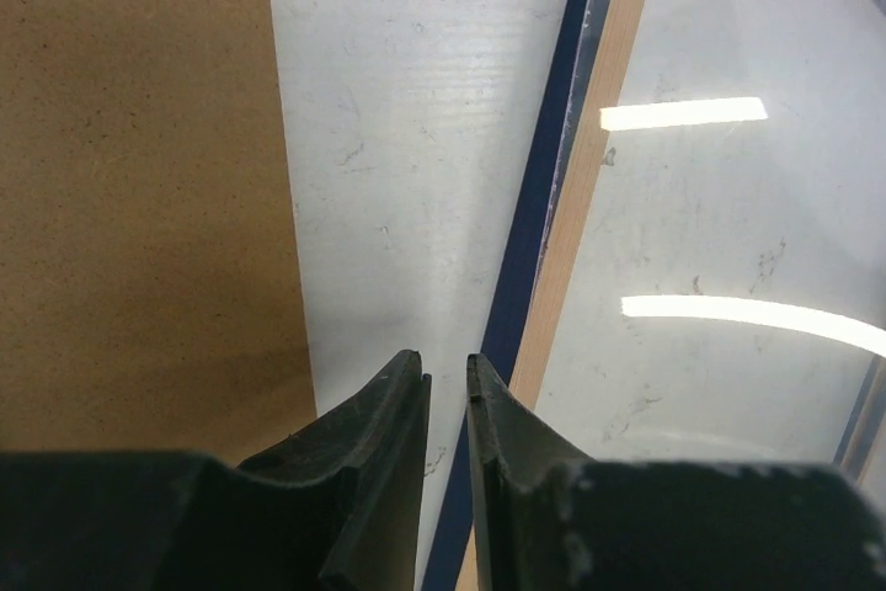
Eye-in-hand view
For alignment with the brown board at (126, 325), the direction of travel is left.
